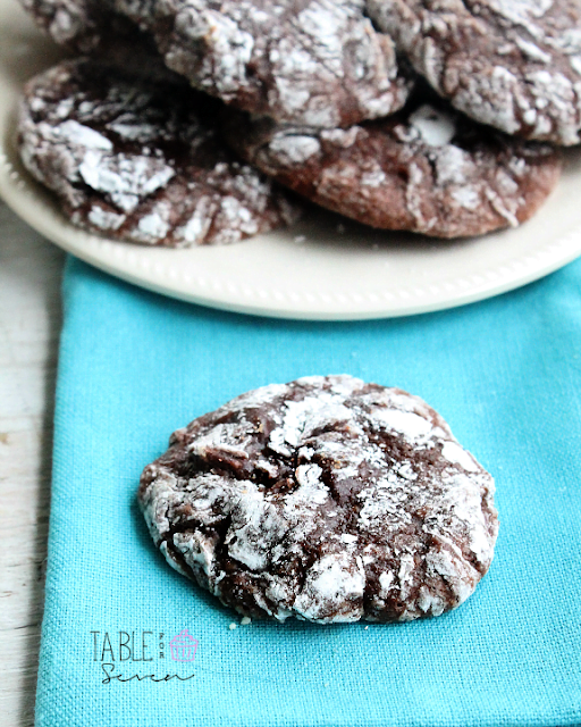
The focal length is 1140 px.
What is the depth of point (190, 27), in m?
0.269
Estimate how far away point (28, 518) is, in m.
0.255
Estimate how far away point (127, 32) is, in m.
0.302
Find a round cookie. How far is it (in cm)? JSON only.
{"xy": [322, 506], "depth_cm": 23.5}
